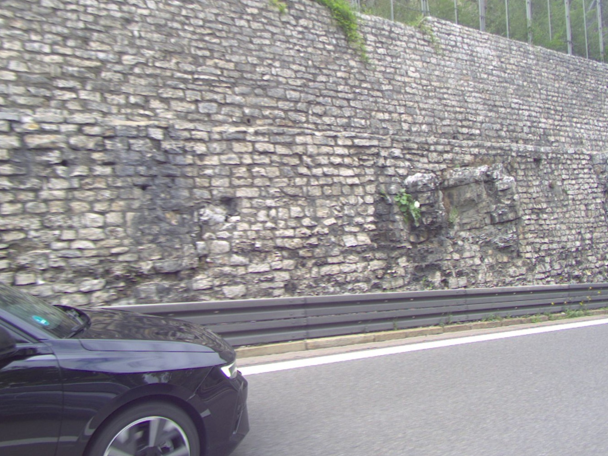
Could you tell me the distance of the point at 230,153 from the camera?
7.42 metres

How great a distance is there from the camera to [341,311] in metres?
7.99

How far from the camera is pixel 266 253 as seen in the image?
7481 mm

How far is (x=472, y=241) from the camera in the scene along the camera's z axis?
10.9m

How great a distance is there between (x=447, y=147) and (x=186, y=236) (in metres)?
7.20

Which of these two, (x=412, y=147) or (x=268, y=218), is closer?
(x=268, y=218)

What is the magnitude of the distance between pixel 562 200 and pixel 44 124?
44.3 ft

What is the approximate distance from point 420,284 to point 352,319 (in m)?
2.44

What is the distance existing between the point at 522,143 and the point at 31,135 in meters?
12.3

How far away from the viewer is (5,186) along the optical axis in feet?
17.5

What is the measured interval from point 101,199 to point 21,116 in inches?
57.2

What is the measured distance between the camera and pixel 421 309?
8567mm

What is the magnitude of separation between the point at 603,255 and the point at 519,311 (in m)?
6.12

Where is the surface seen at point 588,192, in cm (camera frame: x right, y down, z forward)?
(870, -102, 1472)

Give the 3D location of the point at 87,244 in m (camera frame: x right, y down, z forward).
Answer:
(-2.93, 0.21, 5.77)

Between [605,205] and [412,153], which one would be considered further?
[605,205]

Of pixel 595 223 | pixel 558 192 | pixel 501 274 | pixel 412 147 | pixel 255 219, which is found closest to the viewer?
pixel 255 219

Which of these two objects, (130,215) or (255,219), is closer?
(130,215)

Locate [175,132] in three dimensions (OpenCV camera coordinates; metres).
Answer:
(-2.02, -1.44, 6.90)

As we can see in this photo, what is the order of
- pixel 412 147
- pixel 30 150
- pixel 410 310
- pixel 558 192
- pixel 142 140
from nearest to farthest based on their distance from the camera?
pixel 30 150, pixel 142 140, pixel 410 310, pixel 412 147, pixel 558 192

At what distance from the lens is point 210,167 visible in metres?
7.15

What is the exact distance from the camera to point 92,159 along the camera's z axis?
6056mm

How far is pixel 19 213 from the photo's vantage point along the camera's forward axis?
17.6 feet
